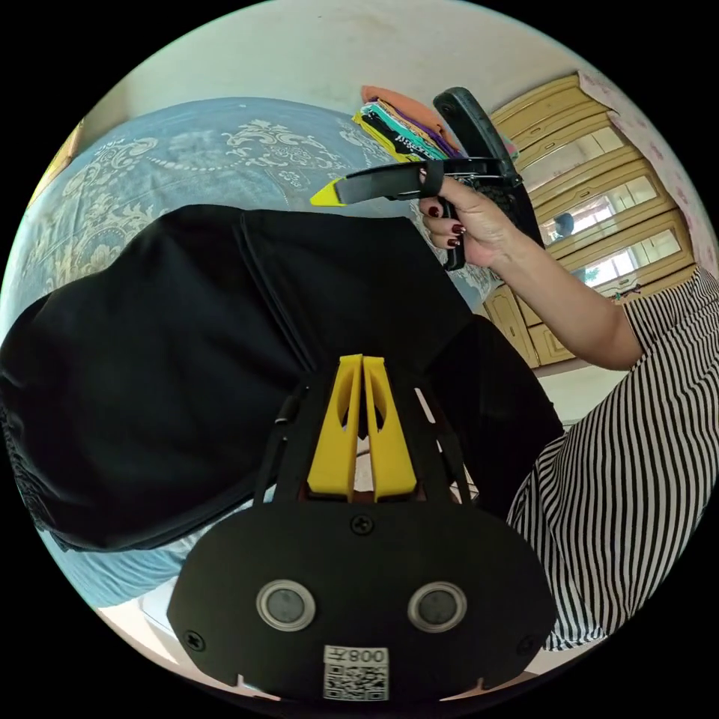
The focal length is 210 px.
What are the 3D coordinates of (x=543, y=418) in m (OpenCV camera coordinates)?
(0.434, 0.129, 0.390)

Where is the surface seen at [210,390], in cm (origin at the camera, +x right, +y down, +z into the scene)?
(-17.6, 2.9, 20.3)

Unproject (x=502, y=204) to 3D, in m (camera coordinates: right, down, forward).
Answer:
(0.567, -0.656, 0.596)

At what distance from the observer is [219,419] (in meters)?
0.202

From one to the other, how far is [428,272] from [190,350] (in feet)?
1.552

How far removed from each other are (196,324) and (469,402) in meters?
0.523

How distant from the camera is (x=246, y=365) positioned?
231mm

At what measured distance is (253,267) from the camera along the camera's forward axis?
9.72 inches

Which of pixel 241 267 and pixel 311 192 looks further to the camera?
pixel 311 192

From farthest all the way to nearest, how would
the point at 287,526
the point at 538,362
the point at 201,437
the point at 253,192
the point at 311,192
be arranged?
the point at 538,362 → the point at 311,192 → the point at 253,192 → the point at 201,437 → the point at 287,526

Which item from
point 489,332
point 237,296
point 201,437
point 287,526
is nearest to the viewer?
point 287,526

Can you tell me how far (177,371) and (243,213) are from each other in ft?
0.872

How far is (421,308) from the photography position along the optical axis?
1.321 ft

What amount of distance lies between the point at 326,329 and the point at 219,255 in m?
0.192

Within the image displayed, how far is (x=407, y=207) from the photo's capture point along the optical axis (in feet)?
1.862

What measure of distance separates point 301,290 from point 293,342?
0.254 feet

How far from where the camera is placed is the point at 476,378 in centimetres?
45.7

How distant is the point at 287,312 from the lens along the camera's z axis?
10.01 inches

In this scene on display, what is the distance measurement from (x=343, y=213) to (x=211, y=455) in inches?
19.85

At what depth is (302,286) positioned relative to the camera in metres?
0.280

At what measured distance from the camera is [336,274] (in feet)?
1.029

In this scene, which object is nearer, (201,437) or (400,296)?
(201,437)

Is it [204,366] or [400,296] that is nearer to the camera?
[204,366]
